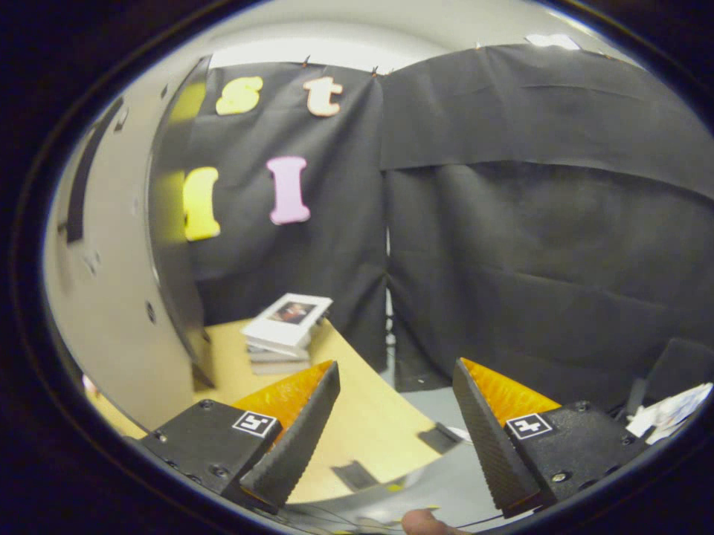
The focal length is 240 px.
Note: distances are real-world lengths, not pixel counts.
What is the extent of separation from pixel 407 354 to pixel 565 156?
131.1cm

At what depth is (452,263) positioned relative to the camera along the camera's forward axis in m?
0.873

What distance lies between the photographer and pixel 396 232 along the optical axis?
40.66 inches

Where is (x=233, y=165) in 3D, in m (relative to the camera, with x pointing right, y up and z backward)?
(-0.484, 0.433, -0.752)

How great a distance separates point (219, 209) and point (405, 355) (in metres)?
1.238

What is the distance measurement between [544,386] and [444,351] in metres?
0.519

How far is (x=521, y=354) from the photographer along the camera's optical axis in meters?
0.712

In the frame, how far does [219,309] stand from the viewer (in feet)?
2.507

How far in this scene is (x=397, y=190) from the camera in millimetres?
965

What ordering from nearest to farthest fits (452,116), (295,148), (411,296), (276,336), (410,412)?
(410,412), (276,336), (452,116), (295,148), (411,296)

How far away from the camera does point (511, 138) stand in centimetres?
55.6

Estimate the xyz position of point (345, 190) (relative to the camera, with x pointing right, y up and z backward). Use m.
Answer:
(-0.056, 0.361, -0.952)

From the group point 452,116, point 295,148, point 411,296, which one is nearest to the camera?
point 452,116

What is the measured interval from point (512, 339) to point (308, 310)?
0.739 m

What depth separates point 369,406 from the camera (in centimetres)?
40.0

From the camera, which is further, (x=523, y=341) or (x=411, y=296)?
(x=411, y=296)

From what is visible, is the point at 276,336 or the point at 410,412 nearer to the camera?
the point at 410,412

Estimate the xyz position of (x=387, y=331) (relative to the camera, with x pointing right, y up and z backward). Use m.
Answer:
(0.167, -0.412, -1.301)

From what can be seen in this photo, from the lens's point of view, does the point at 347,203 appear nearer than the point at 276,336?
No

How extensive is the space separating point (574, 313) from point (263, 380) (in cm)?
94.2

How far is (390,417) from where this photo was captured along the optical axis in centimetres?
36.6

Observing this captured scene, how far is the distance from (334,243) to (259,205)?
34.9 centimetres

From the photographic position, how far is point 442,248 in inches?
35.24
